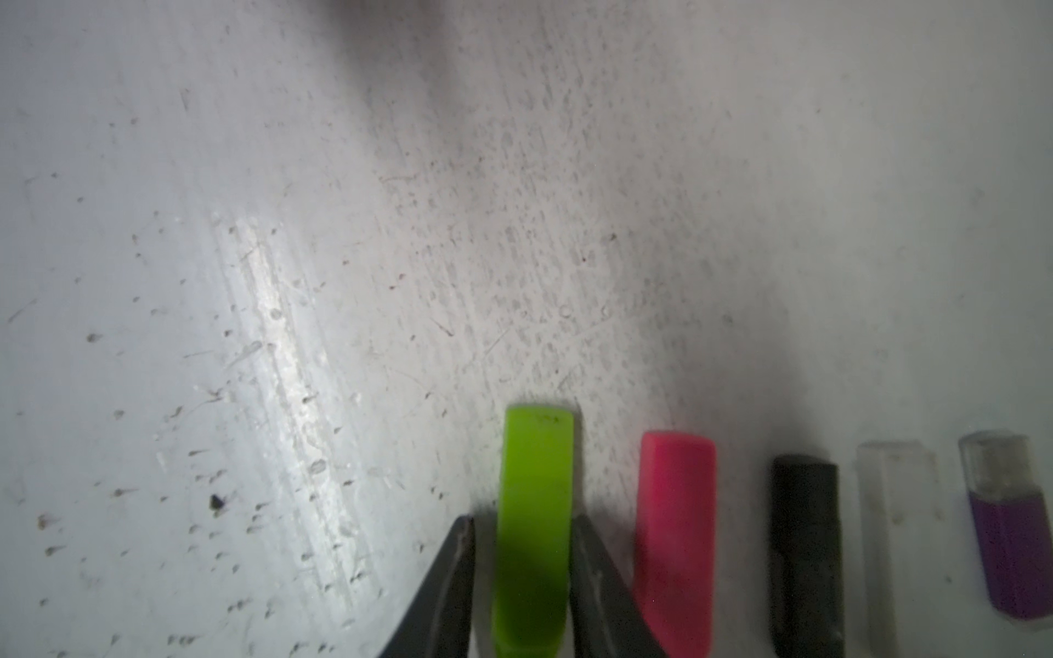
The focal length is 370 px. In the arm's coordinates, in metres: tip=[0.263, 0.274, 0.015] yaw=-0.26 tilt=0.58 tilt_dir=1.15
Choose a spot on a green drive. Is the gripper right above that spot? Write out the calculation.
Green drive: at (532, 483)
Where the gripper would land: (525, 536)
Gap right in the image ≈ 0.001 m
Gap up in the image ≈ 0.014 m
Image right, in the arm's axes = (cos(yaw), sin(yaw)) = (cos(-0.26), sin(-0.26)) = (0.966, -0.257)
Image up, in the arm's axes = (-sin(yaw), cos(yaw)) = (0.257, 0.966)
Move = gap right × image right + gap up × image up = 0.001 × (0.966, -0.257) + 0.014 × (0.257, 0.966) = (0.005, 0.013) m
Goal = tip + move = (0.263, 0.274) + (0.005, 0.013) = (0.268, 0.287) m
Distance to move = √(0.005² + 0.013²) = 0.014 m
Lined up (within 0.02 m)? 0.014 < 0.02, so yes
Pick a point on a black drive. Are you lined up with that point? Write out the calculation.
Black drive: at (807, 546)
Where the gripper would land: (525, 536)
Gap right in the image ≈ 0.076 m
Gap up in the image ≈ -0.003 m
Image right, in the arm's axes = (cos(yaw), sin(yaw)) = (cos(-0.26), sin(-0.26)) = (0.966, -0.257)
Image up, in the arm's axes = (-sin(yaw), cos(yaw)) = (0.257, 0.966)
Move = gap right × image right + gap up × image up = 0.076 × (0.966, -0.257) + (-0.003) × (0.257, 0.966) = (0.073, -0.022) m
Goal = tip + move = (0.263, 0.274) + (0.073, -0.022) = (0.336, 0.252) m
Distance to move = √(0.073² + (-0.022)²) = 0.076 m
Lined up (within 0.02 m)? 0.076 ≥ 0.02, so no
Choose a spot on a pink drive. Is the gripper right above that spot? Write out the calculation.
Pink drive: at (675, 530)
Where the gripper would land: (525, 536)
Gap right in the image ≈ 0.039 m
Gap up in the image ≈ 0.002 m
Image right, in the arm's axes = (cos(yaw), sin(yaw)) = (cos(-0.26), sin(-0.26)) = (0.966, -0.257)
Image up, in the arm's axes = (-sin(yaw), cos(yaw)) = (0.257, 0.966)
Move = gap right × image right + gap up × image up = 0.039 × (0.966, -0.257) + 0.002 × (0.257, 0.966) = (0.038, -0.008) m
Goal = tip + move = (0.263, 0.274) + (0.038, -0.008) = (0.301, 0.266) m
Distance to move = √(0.038² + (-0.008)²) = 0.039 m
Lined up (within 0.02 m)? 0.039 ≥ 0.02, so no
